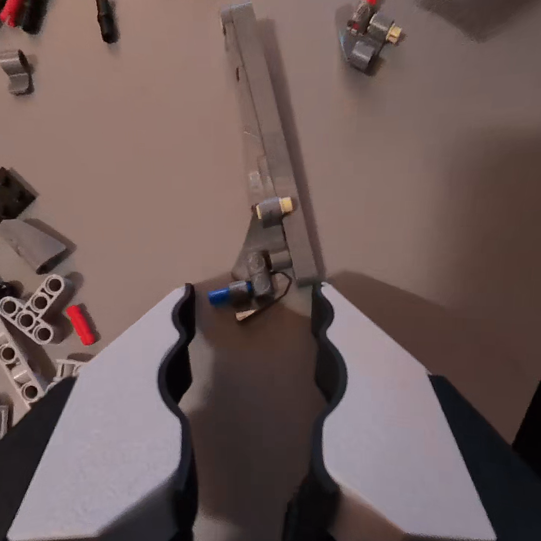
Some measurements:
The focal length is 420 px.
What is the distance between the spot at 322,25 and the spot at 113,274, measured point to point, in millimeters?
126 millimeters
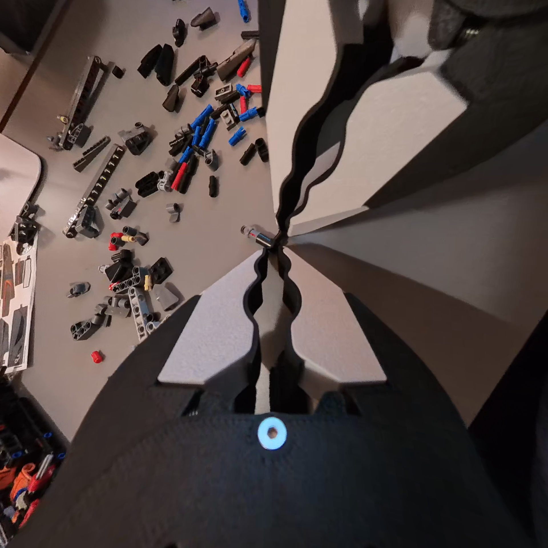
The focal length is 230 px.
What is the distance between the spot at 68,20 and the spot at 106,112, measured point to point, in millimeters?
202 millimeters
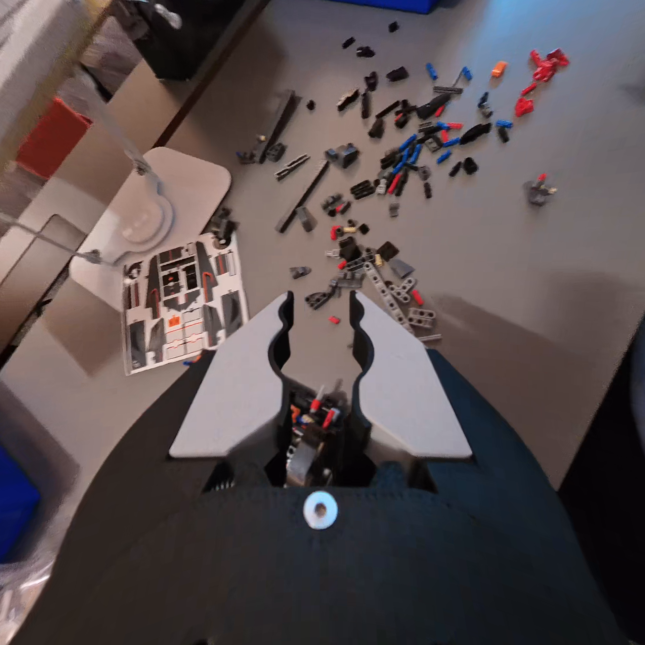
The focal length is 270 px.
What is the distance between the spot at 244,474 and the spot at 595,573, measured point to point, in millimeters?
398 millimeters
